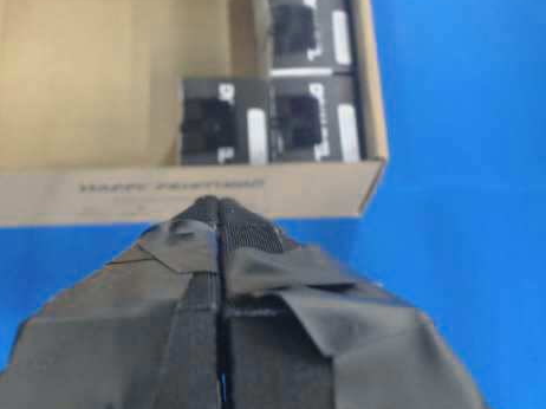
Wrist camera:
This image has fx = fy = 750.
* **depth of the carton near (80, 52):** 47.3 centimeters
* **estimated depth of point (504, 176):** 46.8 centimeters
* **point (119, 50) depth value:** 47.6 centimeters
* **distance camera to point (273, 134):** 40.1 centimeters
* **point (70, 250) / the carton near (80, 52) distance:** 13.4 centimeters
